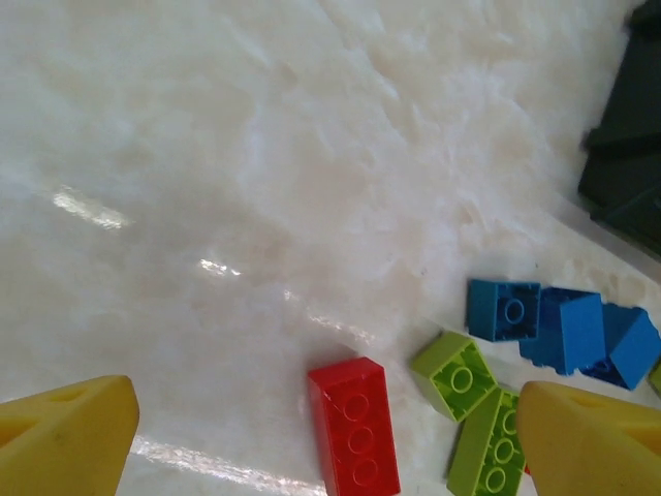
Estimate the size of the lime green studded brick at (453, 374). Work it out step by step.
Physical size: about 3.8 cm
Edges: (429, 344), (477, 404)
Size in pixels = sqrt((477 - 429)^2 + (404 - 344)^2) = 77 px
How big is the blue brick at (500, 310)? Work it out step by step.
Physical size: about 3.8 cm
Edges: (466, 309), (539, 313)
Size in pixels = sqrt((539 - 466)^2 + (313 - 309)^2) = 73 px
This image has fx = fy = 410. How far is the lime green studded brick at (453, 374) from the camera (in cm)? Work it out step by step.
Depth = focal length * physical size / size in pixels = 410 * 3.8 / 77 = 20.2 cm
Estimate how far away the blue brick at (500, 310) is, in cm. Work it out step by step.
Depth = focal length * physical size / size in pixels = 410 * 3.8 / 73 = 21.3 cm
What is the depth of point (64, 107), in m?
0.160
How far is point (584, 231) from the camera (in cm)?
26.3
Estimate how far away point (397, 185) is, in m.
0.214
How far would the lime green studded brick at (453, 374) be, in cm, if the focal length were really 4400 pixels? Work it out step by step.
Depth = focal length * physical size / size in pixels = 4400 * 3.8 / 77 = 217.1 cm
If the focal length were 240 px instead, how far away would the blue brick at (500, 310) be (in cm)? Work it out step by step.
Depth = focal length * physical size / size in pixels = 240 * 3.8 / 73 = 12.5 cm
